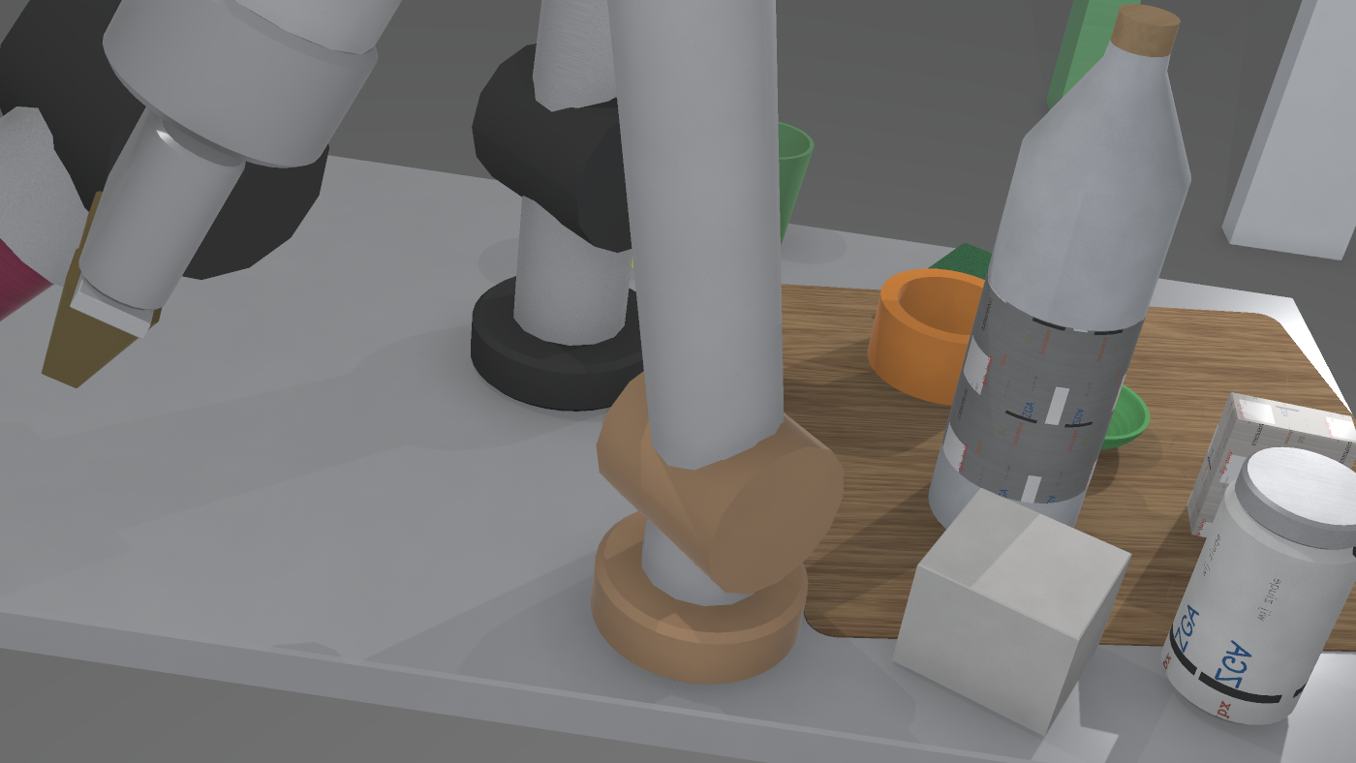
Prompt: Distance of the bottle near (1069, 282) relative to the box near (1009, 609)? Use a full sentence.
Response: The 3D distance between the box near (1009, 609) and the bottle near (1069, 282) comes to 17.3 cm.

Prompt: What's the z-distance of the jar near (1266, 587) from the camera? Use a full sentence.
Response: The camera is separated from the jar near (1266, 587) by 74.0 cm.

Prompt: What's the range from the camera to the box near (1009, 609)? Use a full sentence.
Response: The range from the camera to the box near (1009, 609) is 74.5 cm.

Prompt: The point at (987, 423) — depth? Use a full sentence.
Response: The z-distance from the camera to the point at (987, 423) is 85.1 cm.

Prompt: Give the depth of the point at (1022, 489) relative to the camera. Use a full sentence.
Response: The point at (1022, 489) is at a depth of 85.9 cm.

